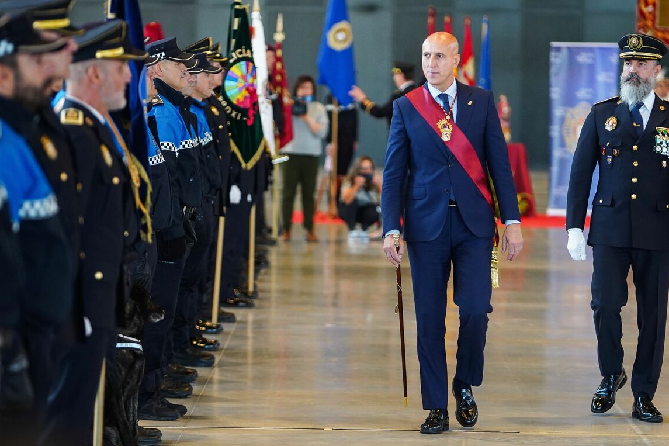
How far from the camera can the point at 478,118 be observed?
10.7 m

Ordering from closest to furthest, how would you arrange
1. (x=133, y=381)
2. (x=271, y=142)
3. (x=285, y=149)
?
(x=133, y=381) → (x=271, y=142) → (x=285, y=149)

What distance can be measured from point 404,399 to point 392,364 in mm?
1869

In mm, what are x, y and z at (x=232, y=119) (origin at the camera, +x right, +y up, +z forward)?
(-789, 798, 18321)

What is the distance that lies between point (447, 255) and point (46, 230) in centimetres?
464

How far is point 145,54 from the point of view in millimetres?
8021

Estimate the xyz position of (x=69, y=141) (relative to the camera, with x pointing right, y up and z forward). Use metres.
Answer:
(-0.80, 0.25, 7.17)

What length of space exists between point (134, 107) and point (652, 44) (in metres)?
2.66

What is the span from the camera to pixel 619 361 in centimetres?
1162

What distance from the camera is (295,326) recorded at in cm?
1642

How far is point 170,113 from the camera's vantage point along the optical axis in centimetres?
1217

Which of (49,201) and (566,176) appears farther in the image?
(566,176)

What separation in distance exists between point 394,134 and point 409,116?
124mm

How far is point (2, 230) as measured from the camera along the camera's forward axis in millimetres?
5724

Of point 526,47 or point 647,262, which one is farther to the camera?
point 526,47

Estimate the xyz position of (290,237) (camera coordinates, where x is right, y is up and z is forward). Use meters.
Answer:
(-0.51, -0.17, 27.53)

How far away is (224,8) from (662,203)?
105ft

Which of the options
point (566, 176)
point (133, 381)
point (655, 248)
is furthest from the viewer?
point (566, 176)

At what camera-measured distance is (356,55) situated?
141 feet

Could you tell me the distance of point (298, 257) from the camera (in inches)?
945

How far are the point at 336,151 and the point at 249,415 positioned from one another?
19598mm

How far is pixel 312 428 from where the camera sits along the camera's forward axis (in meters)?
10.9

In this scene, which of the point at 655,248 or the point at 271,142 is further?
the point at 271,142
